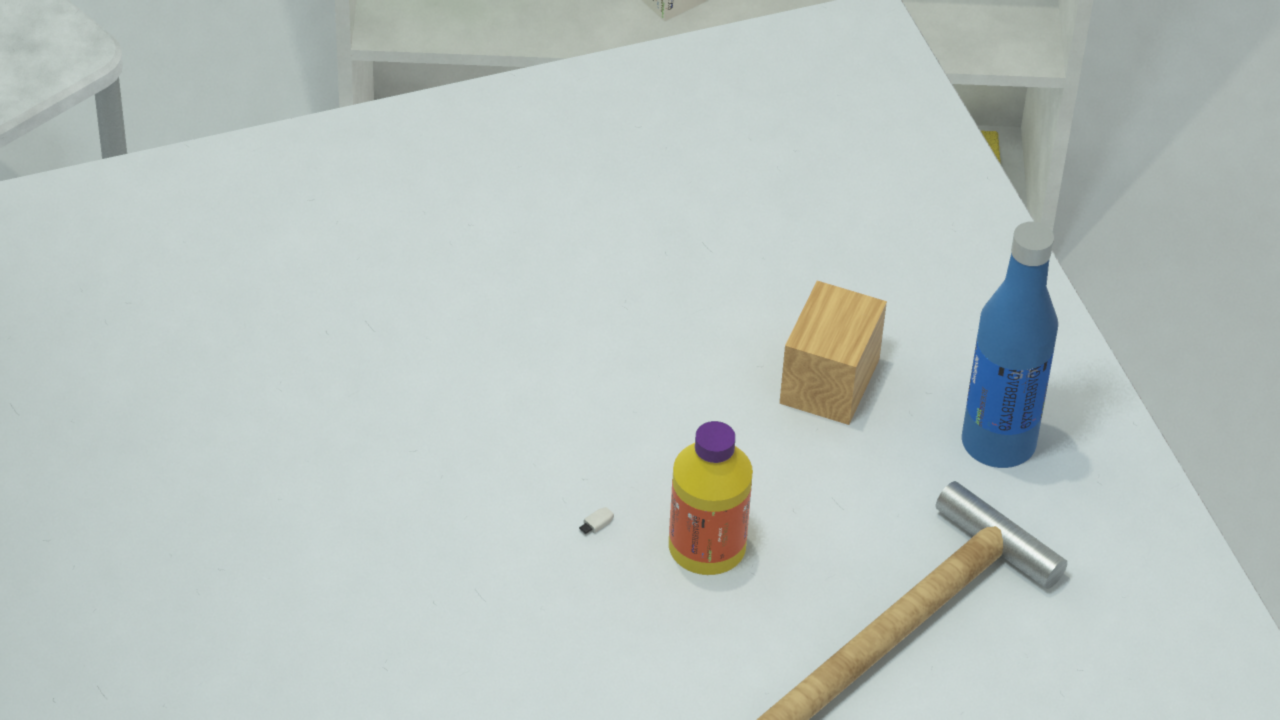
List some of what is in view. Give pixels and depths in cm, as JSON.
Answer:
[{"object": "bottle", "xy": [1013, 356], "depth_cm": 258.6}, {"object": "plug", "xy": [597, 520], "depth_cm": 262.2}]

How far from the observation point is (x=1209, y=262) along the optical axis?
4.113 meters

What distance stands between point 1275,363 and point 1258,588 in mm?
344

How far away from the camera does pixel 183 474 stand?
2649mm

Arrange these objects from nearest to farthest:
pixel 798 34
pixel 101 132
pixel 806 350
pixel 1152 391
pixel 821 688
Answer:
pixel 821 688 → pixel 806 350 → pixel 798 34 → pixel 101 132 → pixel 1152 391

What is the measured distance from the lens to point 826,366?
2668mm

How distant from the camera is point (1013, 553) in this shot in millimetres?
2599

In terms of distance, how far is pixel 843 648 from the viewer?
2.527 m

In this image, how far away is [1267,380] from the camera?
13.077 ft

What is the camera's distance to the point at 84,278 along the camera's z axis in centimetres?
278.6

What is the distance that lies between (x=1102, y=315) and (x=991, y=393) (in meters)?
1.453

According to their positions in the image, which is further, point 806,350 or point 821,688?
point 806,350

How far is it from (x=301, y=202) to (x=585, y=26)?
1069 mm

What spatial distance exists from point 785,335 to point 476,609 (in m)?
0.377

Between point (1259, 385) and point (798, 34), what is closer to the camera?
point (798, 34)

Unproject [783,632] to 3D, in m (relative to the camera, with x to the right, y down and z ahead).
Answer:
(0.108, 0.205, 2.564)

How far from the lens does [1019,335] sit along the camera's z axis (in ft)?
8.445

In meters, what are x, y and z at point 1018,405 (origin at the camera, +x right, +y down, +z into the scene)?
(0.292, 0.035, 2.627)
